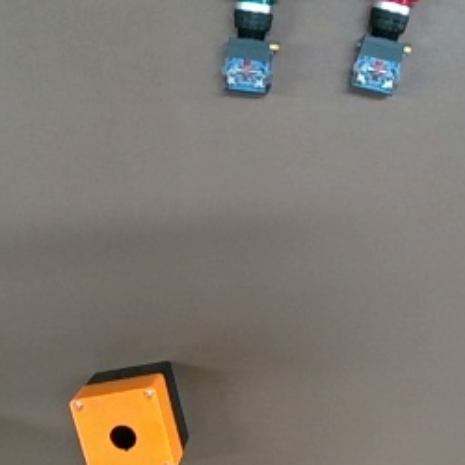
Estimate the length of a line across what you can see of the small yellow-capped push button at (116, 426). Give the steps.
Actual span ≈ 8.4 cm
Endpoints: (78, 433), (181, 415)
Span in the image = √((181 - 78)² + (433 - 415)²) = 105 px
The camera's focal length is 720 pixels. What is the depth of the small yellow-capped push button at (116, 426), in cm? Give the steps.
Distance = focal length × actual span / span in the image = 720 × 8.4 / 105 = 57.6 cm
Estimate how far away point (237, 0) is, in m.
0.558
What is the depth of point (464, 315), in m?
0.620
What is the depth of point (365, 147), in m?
0.585
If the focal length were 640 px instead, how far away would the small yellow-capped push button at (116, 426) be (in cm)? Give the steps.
Distance = focal length × actual span / span in the image = 640 × 8.4 / 105 = 51.2 cm
